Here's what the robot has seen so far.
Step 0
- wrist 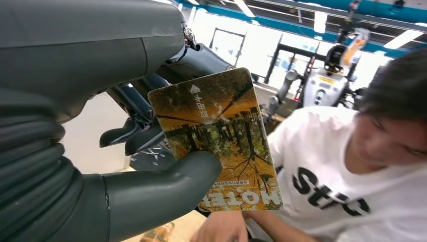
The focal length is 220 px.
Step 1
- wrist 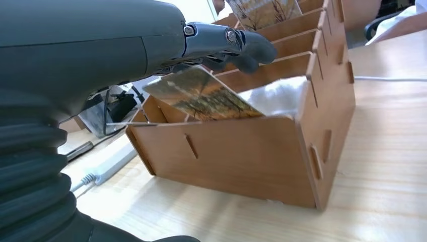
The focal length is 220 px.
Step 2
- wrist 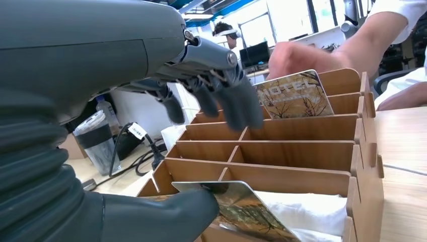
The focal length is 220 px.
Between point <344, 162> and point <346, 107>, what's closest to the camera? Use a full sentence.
Checking point <344, 162> against point <346, 107>, the one with less depth is point <344, 162>.
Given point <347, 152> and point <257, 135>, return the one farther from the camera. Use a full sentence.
Between point <347, 152> and point <257, 135>, the more distant from the lens is point <257, 135>.
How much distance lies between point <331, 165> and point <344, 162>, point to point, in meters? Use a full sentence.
The distance from point <331, 165> to point <344, 162> is 0.010m.
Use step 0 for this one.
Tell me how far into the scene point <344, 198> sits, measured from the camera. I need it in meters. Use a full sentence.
From the lens, point <344, 198> is about 0.520m away.
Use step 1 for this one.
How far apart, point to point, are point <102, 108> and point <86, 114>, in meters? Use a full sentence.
The distance separating point <102, 108> and point <86, 114> is roughly 0.041m.
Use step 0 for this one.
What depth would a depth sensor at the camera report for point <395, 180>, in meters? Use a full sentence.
Along the camera's viewing axis, point <395, 180> is 0.466m out.
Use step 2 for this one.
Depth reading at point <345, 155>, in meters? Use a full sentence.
Along the camera's viewing axis, point <345, 155> is 0.149m out.
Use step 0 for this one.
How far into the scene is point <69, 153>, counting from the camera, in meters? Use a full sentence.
Looking through the camera, point <69, 153> is about 0.473m away.
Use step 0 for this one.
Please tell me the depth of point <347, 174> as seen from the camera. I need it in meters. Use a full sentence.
Relative to the camera, point <347, 174> sits at a depth of 0.524m.
